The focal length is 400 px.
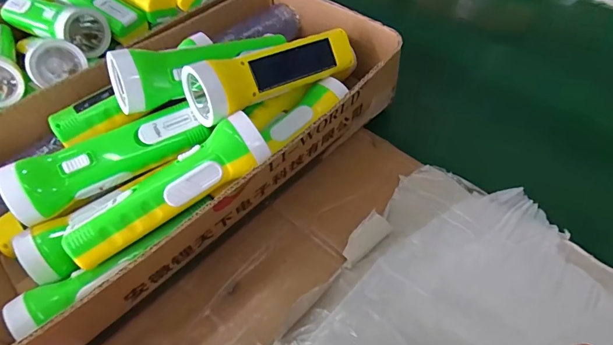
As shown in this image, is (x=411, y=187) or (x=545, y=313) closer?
(x=545, y=313)

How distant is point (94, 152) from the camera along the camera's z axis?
332 mm

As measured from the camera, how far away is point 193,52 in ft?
1.167

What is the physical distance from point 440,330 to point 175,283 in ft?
0.727

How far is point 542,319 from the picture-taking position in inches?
12.00

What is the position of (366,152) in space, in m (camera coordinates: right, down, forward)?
(0.062, -0.021, 0.412)

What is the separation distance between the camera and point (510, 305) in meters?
0.311

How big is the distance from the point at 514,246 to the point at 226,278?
24.7 cm

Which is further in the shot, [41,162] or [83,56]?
[83,56]

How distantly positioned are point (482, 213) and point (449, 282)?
2.86 inches

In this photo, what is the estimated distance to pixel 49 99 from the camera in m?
0.365

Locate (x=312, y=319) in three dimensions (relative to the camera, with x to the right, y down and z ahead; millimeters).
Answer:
(5, 118, 319)

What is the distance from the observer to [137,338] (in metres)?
0.320

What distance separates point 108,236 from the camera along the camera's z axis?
0.291 m

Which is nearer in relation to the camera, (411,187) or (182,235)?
(182,235)

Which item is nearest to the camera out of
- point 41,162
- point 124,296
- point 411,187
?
point 124,296

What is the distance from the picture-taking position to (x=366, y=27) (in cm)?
41.2

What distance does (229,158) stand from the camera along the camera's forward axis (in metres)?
0.315

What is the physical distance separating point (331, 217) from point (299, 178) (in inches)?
2.08

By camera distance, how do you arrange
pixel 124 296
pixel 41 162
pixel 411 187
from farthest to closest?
pixel 411 187 → pixel 41 162 → pixel 124 296

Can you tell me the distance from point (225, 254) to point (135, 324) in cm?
9.0

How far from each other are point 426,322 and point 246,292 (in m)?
0.150

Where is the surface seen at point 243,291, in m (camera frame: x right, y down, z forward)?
(-0.054, 0.102, 0.341)
